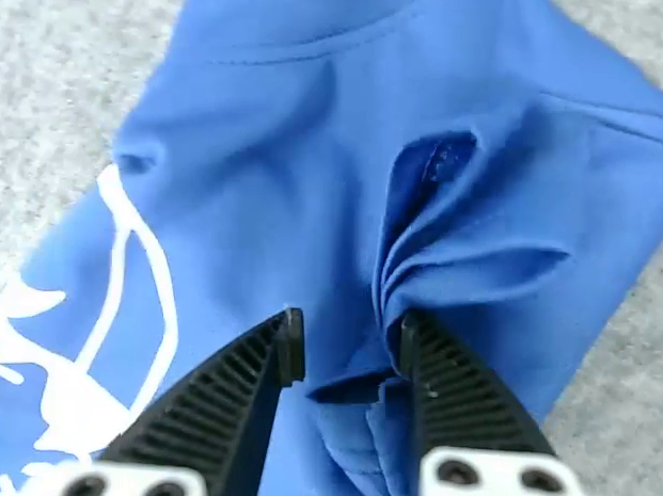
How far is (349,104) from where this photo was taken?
0.134 metres

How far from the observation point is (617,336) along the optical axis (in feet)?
0.455

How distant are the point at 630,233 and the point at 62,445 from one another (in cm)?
17.5

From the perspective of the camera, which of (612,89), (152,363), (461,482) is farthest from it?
(152,363)

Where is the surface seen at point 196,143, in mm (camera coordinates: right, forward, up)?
(-38, 137, 30)

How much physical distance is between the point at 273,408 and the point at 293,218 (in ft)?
0.168

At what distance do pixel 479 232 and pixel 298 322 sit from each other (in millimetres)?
52

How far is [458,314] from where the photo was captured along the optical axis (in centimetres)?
12.7

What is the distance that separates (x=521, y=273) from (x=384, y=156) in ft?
0.152

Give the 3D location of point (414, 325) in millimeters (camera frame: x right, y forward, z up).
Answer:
(21, 120, -19)

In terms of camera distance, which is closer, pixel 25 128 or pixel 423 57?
pixel 423 57

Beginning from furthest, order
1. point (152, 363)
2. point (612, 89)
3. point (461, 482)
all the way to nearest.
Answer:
point (152, 363), point (612, 89), point (461, 482)

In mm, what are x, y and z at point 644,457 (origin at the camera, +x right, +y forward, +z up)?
(86, 135, -57)

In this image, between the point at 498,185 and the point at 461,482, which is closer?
the point at 461,482

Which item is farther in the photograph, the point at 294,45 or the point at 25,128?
the point at 25,128

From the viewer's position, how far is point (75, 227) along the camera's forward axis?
0.148 metres

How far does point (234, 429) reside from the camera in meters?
0.089

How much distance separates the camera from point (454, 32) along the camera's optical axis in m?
0.128

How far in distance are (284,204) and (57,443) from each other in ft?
0.352

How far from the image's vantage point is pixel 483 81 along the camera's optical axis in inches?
4.95

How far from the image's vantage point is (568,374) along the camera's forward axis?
129 mm

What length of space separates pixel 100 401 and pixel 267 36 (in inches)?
4.79

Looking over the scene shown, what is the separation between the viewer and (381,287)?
0.129m
